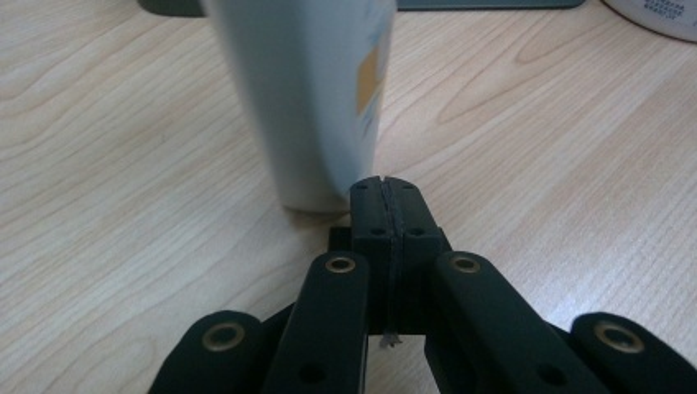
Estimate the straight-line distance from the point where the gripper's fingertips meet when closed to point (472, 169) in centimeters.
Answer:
4.1

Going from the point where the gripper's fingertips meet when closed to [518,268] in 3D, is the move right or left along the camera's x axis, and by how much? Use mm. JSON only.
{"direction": "right", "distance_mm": 44}

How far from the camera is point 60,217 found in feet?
0.387

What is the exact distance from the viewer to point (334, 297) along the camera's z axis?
2.45 inches

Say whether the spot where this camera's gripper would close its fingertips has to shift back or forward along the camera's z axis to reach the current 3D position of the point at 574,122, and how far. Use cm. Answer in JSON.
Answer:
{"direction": "forward", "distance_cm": 2.4}

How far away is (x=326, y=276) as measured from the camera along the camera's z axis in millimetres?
67

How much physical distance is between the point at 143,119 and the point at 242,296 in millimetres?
82

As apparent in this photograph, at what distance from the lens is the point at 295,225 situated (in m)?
0.117

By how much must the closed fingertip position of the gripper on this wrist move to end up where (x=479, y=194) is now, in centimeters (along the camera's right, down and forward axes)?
(3.5, -0.7, 1.1)

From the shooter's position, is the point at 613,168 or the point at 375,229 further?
the point at 613,168

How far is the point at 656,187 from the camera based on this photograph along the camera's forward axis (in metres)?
0.125

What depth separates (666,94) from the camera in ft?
0.472

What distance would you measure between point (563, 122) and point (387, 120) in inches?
2.68

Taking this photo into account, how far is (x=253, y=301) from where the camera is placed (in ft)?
0.349

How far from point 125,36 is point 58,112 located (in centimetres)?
4.5

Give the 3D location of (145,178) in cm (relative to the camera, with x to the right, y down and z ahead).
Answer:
(-7.1, -0.6, 12.5)

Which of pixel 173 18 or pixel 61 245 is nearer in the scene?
pixel 61 245

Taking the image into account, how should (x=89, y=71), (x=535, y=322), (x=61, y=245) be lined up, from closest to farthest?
(x=535, y=322) → (x=61, y=245) → (x=89, y=71)

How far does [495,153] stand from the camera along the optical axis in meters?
0.130

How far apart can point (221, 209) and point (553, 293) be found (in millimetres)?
109

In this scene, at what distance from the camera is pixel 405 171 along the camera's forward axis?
0.416 feet

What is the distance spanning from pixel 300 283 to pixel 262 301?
12 mm

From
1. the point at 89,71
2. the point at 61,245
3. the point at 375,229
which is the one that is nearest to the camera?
the point at 375,229

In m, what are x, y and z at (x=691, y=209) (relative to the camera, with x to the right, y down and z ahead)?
(0.119, 0.004, 0.122)

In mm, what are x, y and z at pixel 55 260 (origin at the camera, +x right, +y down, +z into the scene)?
(-92, 20, 111)

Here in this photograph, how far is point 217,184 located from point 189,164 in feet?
0.045

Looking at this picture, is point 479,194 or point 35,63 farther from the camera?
point 35,63
